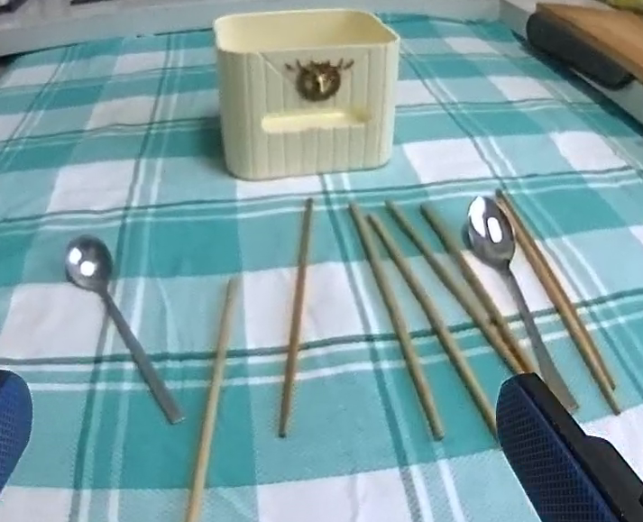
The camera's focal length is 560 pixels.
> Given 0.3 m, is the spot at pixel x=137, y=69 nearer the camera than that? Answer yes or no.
no
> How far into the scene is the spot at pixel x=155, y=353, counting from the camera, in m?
0.335 m
